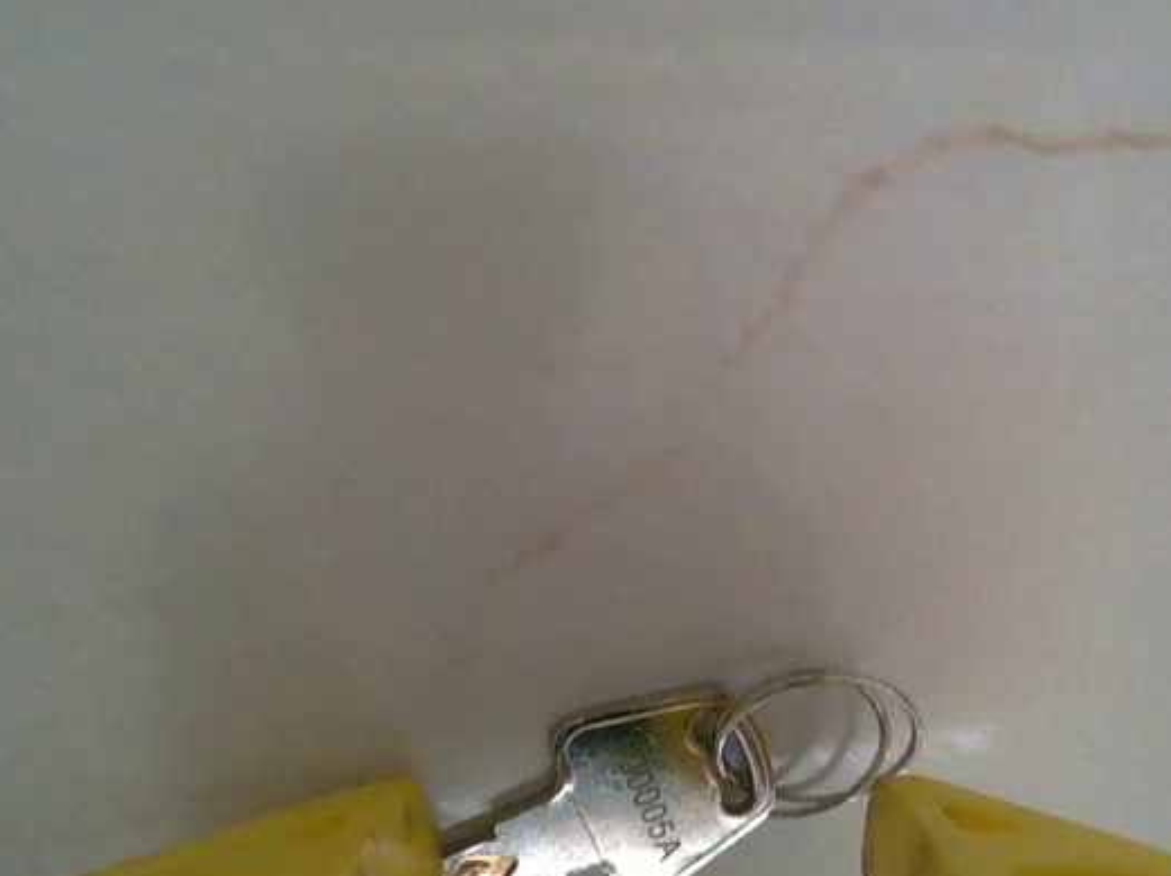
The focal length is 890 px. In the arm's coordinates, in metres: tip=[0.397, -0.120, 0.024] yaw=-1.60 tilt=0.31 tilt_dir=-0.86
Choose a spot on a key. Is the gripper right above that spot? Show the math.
Key: at (628, 807)
Spot straight below the gripper: (635, 805)
Offset right in the image ≈ -0.001 m
Offset up in the image ≈ 0.000 m
Image right, in the arm's axes = (cos(yaw), sin(yaw)) = (cos(-1.60), sin(-1.60)) = (-0.029, -1.000)
Image up, in the arm's axes = (-sin(yaw), cos(yaw)) = (1.000, -0.029)
Move = offset right · image right + offset up · image up = -0.001 · (-0.029, -1.000) + 0.000 · (1.000, -0.029) = (0.000, 0.001) m
Goal = tip + move = (0.397, -0.120) + (0.000, 0.001) = (0.397, -0.119) m
Distance to move = √(0.000² + 0.001²) = 0.001 m
Lined up (within 0.02 m)? 0.001 < 0.02, so yes
